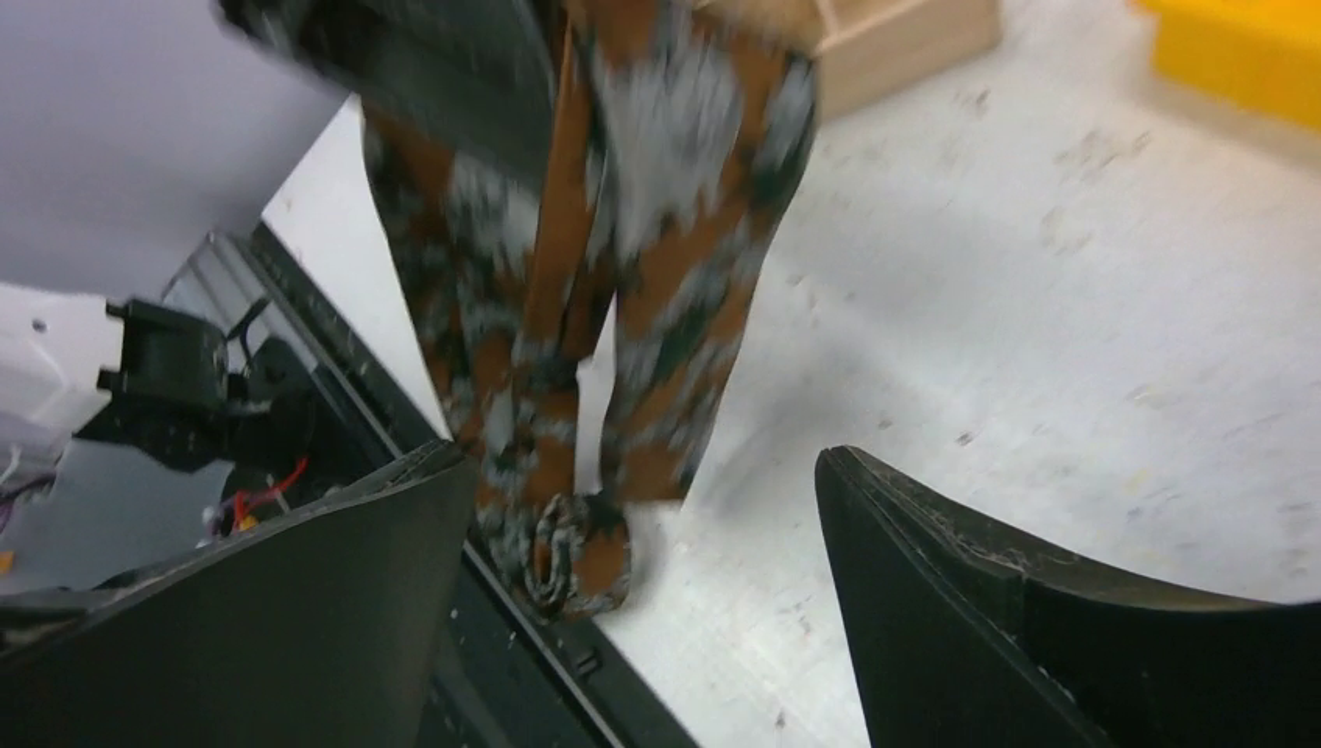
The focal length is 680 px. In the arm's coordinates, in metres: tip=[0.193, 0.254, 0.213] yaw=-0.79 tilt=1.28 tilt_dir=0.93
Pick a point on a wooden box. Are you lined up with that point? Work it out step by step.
Wooden box: pixel (887, 42)
Spot straight below the gripper: (839, 553)
Offset right in the picture ~ 0.059 m
Offset up in the picture ~ 0.256 m
Picture right, in the arm's axes = (cos(yaw), sin(yaw)) = (cos(-0.79), sin(-0.79)) = (0.704, -0.710)
Picture up, in the arm's axes = (-sin(yaw), cos(yaw)) = (0.710, 0.704)
Move = offset right * picture right + offset up * picture up = 0.059 * (0.704, -0.710) + 0.256 * (0.710, 0.704) = (0.223, 0.138) m
Target = tip + move = (0.193, 0.254) + (0.223, 0.138) = (0.416, 0.392) m
Distance to move = sqrt(0.223**2 + 0.138**2) = 0.262 m
Lined up (within 0.02 m)? 0.262 >= 0.02, so no
